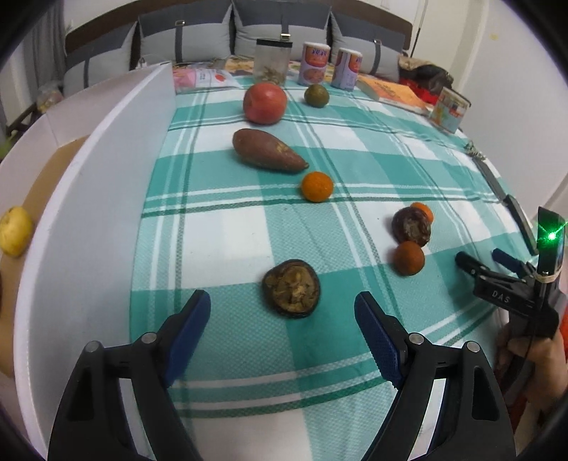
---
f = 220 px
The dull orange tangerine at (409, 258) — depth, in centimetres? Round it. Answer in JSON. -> {"answer_cm": 17}
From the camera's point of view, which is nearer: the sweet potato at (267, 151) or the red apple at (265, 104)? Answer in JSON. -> {"answer": "sweet potato"}
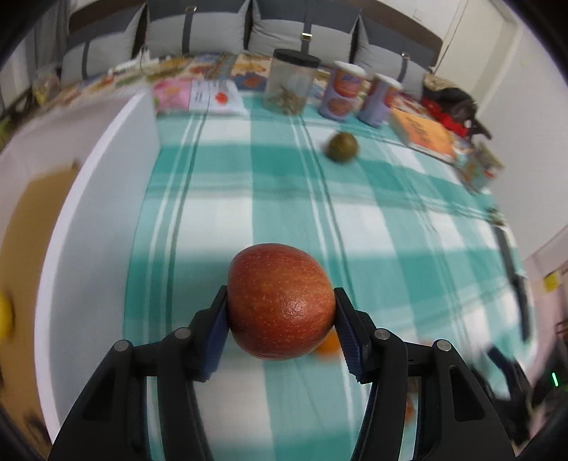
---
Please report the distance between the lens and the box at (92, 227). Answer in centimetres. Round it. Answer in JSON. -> {"answer_cm": 11}
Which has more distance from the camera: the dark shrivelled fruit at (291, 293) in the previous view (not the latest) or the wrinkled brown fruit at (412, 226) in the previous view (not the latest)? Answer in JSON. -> {"answer": "wrinkled brown fruit"}
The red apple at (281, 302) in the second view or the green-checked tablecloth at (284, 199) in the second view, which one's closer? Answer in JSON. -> {"answer": "red apple"}
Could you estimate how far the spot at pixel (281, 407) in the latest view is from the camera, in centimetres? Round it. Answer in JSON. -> {"answer_cm": 14}
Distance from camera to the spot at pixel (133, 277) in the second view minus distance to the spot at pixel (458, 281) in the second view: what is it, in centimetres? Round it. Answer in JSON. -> {"answer_cm": -7}
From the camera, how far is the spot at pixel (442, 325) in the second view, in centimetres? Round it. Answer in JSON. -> {"answer_cm": 20}
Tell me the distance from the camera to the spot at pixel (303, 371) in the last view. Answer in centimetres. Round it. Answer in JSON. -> {"answer_cm": 16}
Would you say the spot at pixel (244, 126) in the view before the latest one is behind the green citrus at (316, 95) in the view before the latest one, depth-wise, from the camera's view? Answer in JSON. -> {"answer": false}
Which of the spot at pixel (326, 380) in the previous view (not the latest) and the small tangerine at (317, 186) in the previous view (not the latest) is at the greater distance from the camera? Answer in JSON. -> {"answer": "small tangerine at (317, 186) in the previous view (not the latest)"}
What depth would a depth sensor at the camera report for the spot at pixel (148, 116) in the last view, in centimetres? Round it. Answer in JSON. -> {"answer_cm": 20}
